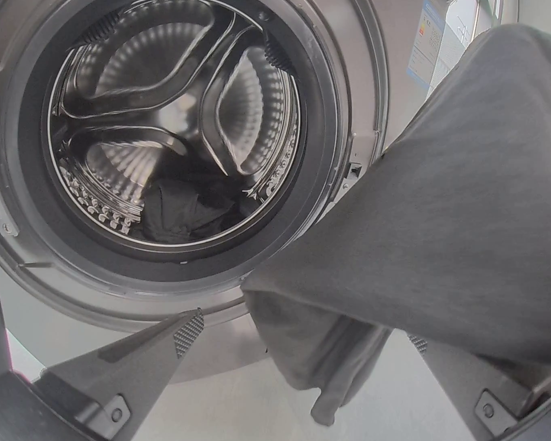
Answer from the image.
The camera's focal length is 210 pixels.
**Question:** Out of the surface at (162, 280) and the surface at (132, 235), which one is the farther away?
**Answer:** In terms of distance to the camera, between the surface at (162, 280) and the surface at (132, 235) the larger belongs to the surface at (132, 235).

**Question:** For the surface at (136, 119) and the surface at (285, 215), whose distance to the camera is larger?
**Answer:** Between the surface at (136, 119) and the surface at (285, 215), the greater distance from the camera belongs to the surface at (136, 119).

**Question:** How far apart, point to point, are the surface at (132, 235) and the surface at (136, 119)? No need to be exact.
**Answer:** The actual distance between the surface at (132, 235) and the surface at (136, 119) is close to 0.23 m.

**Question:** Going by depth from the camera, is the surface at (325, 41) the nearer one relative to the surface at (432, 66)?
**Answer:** yes

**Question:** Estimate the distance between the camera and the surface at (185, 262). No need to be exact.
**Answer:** The depth of the surface at (185, 262) is 0.28 m.

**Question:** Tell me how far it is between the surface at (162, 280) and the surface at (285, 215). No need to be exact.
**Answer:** The distance from the surface at (162, 280) to the surface at (285, 215) is 0.17 m.

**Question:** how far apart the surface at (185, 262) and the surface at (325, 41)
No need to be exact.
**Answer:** The Euclidean distance from the surface at (185, 262) to the surface at (325, 41) measures 0.30 m.

